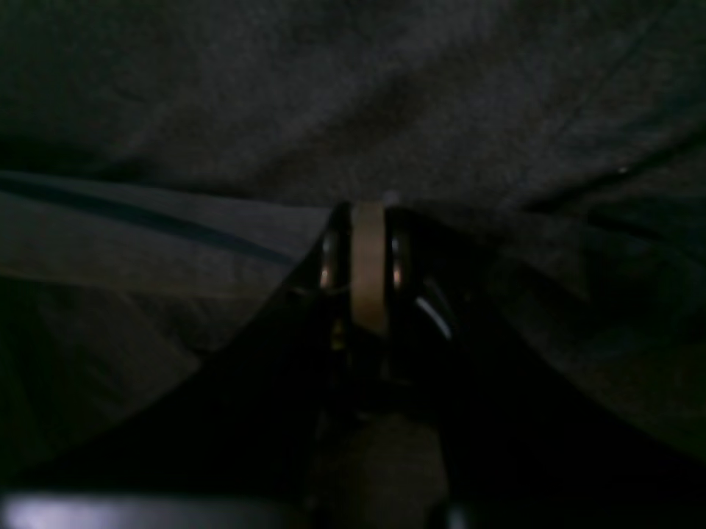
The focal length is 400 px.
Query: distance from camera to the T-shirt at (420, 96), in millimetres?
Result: 130
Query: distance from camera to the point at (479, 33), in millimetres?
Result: 119
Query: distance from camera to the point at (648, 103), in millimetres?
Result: 105
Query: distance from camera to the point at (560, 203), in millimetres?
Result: 120
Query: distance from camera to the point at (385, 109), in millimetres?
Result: 136
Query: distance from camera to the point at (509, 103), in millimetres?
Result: 121
